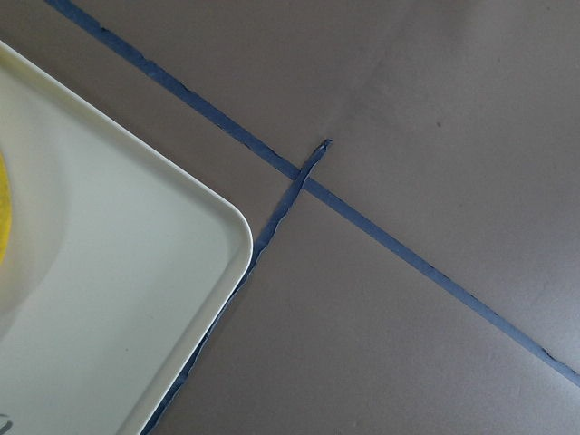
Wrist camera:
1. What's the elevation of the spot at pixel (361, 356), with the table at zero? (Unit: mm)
0
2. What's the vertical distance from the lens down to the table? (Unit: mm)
296
